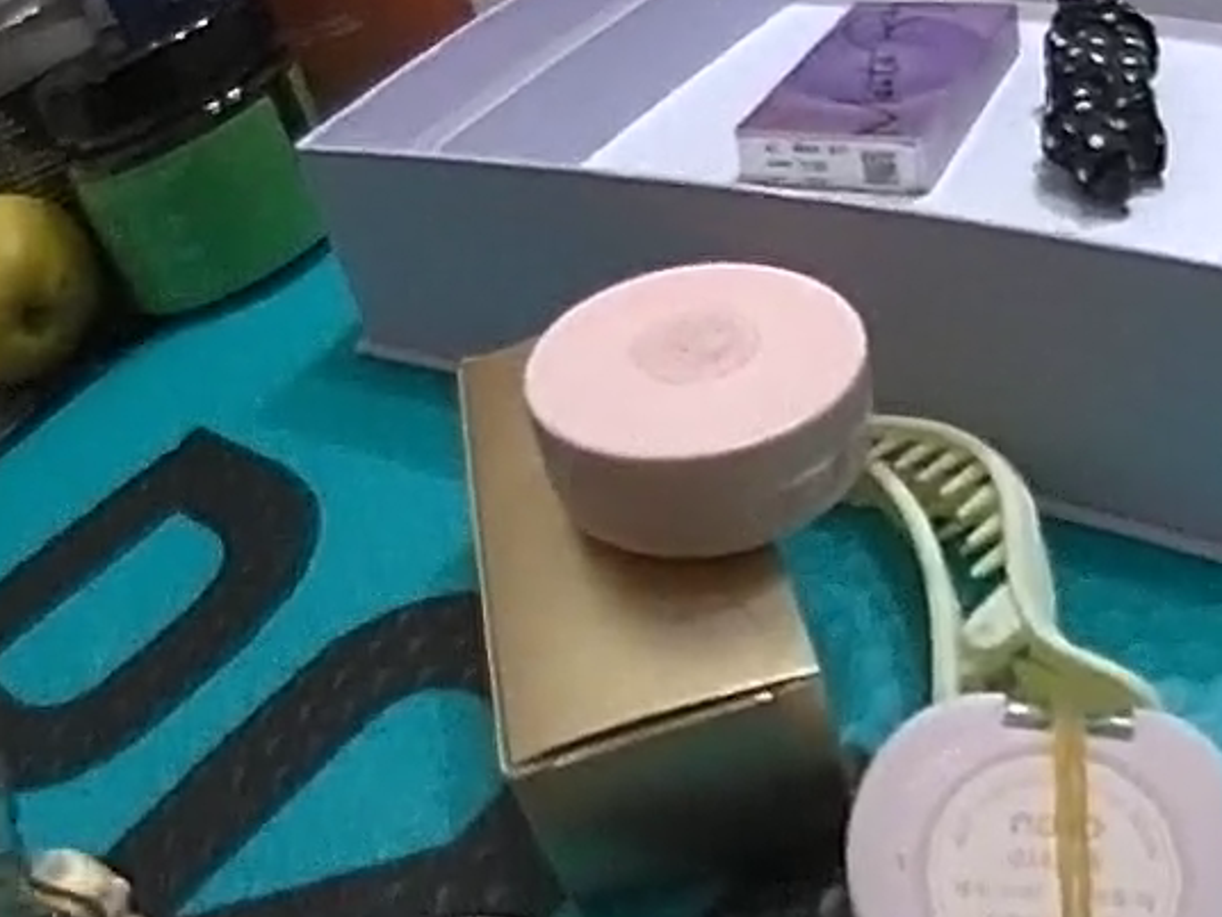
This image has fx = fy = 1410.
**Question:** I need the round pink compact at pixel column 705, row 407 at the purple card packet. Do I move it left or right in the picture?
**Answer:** right

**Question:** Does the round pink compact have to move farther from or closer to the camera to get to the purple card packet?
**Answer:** farther

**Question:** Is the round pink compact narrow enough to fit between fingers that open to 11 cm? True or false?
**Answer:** true

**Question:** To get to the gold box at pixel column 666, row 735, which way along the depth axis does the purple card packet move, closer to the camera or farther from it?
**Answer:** closer

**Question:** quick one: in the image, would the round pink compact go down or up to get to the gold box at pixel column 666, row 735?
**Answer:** down

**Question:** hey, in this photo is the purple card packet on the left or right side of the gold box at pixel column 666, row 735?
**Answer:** right

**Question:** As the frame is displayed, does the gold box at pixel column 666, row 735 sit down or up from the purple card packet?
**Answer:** down

